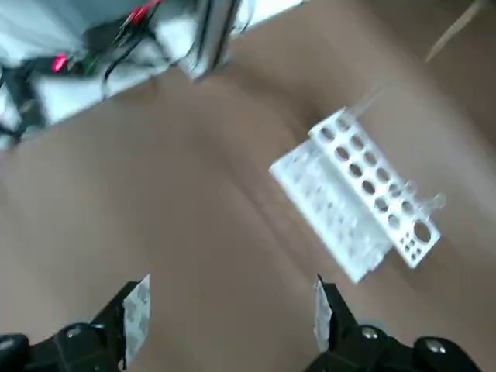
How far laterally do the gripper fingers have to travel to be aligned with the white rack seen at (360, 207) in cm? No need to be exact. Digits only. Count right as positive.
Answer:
+19
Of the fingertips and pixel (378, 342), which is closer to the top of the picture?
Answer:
the fingertips
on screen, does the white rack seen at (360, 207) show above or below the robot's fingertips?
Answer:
above
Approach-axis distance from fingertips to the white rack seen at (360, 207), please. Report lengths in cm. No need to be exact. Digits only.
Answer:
34
